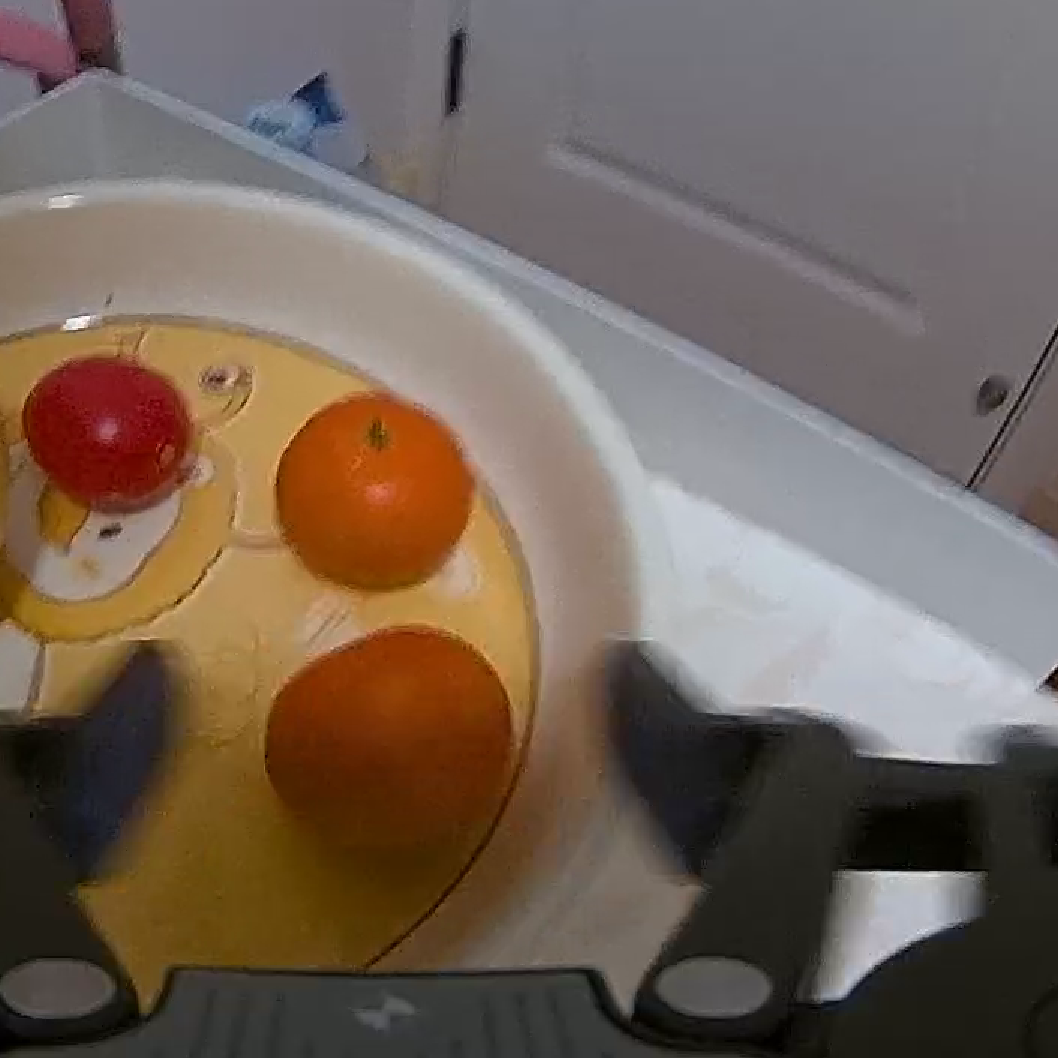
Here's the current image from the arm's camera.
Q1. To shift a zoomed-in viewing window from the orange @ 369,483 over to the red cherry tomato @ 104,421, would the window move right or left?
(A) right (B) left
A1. B

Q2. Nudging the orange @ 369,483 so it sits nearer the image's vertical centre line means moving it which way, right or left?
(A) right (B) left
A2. A

